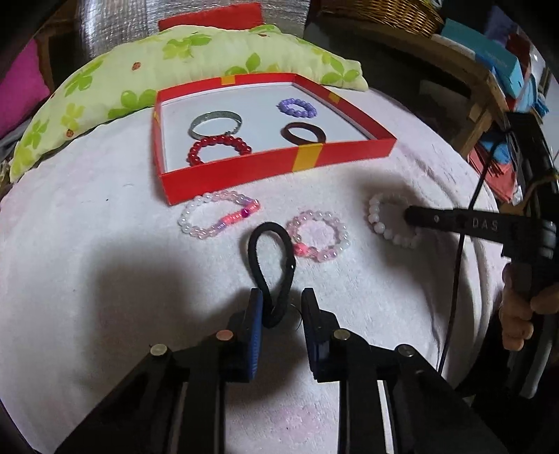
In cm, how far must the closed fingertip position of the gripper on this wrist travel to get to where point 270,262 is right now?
2.4

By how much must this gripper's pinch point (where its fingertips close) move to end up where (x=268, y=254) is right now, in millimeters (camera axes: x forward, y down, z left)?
(15, -25, 7)

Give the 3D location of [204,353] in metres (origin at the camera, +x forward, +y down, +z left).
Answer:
(0.066, 0.040, 0.026)

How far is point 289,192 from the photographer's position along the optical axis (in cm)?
17.9

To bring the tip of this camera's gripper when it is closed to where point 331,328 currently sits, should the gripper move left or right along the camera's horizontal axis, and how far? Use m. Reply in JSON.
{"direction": "right", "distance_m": 0.021}

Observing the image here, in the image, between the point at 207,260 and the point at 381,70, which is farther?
the point at 381,70

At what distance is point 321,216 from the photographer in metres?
0.17

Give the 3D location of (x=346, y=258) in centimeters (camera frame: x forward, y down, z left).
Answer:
(15.0, 1.4, -4.9)

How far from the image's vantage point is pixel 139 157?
195 millimetres

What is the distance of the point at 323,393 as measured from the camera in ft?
0.34

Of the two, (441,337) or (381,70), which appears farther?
(381,70)

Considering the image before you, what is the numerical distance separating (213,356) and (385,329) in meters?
0.12

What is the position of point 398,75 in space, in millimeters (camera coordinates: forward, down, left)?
(613, -714, -516)

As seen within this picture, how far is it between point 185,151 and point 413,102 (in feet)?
3.01

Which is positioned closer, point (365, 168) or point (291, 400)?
point (291, 400)

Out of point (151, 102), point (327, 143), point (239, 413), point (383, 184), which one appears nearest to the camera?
point (239, 413)

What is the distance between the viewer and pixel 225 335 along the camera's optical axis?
7.6cm

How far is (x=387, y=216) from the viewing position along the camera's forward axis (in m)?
0.18

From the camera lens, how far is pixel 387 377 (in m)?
0.06

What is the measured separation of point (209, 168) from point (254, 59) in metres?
0.33

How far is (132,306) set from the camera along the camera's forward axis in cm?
11.4

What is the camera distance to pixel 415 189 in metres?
0.21

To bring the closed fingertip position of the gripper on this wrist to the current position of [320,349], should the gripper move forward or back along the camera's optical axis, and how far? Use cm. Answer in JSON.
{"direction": "back", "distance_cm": 6.1}

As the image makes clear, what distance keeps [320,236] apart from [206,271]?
0.278 ft

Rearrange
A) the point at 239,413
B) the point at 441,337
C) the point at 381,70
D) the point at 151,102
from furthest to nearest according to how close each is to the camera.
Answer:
the point at 381,70, the point at 151,102, the point at 441,337, the point at 239,413

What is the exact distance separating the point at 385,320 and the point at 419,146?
33.6cm

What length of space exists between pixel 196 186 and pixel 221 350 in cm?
12.6
